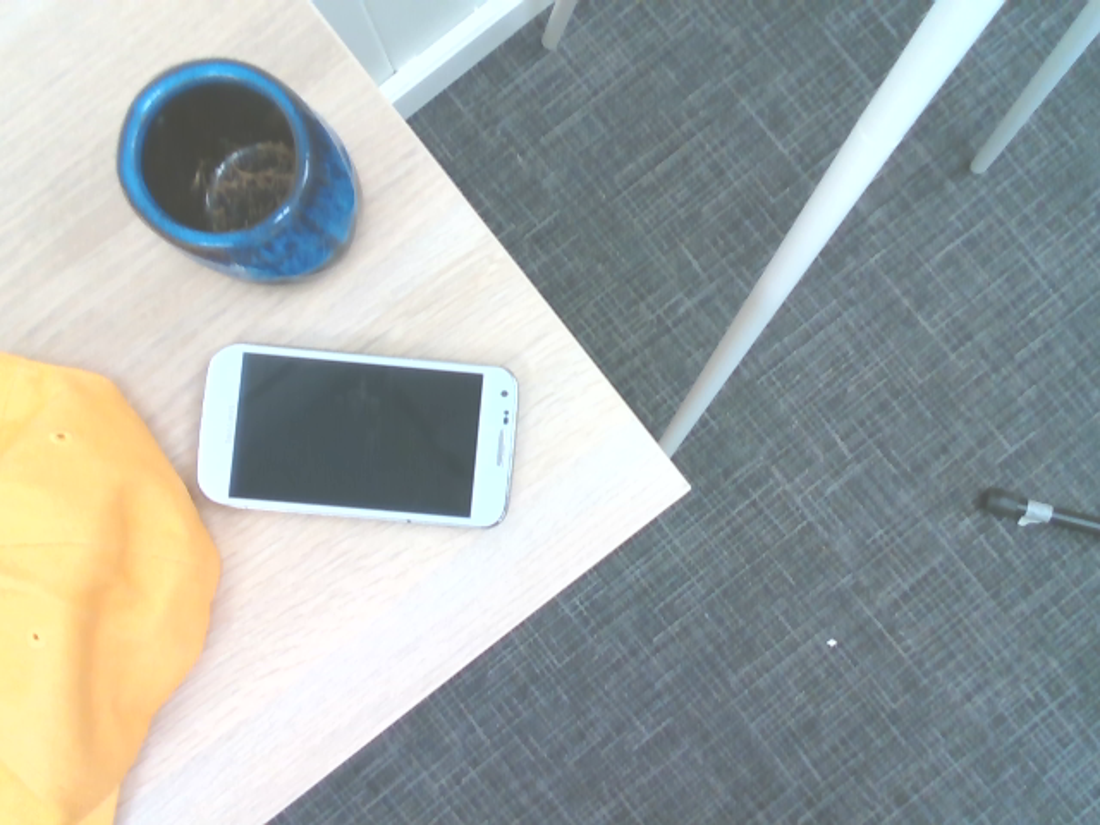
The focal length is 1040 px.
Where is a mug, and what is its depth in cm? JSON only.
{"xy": [234, 172], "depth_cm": 42.7}
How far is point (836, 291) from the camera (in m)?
1.174
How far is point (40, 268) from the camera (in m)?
0.436
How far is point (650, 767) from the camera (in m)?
1.149
